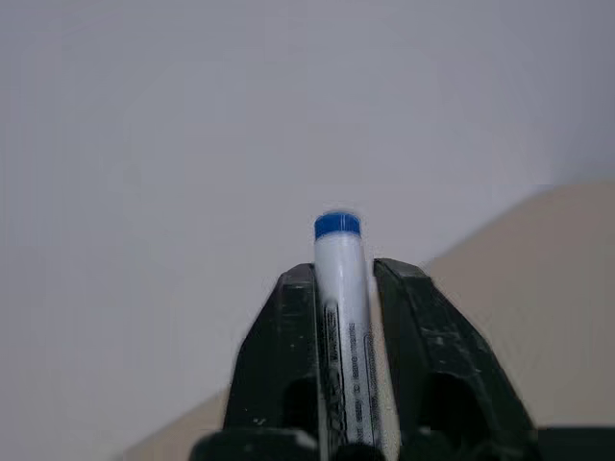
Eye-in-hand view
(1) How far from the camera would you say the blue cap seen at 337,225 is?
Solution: 9.9 cm
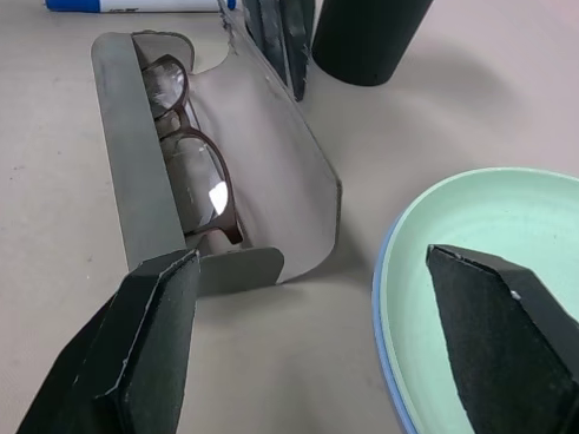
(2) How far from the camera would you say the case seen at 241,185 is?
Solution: 21.6 cm
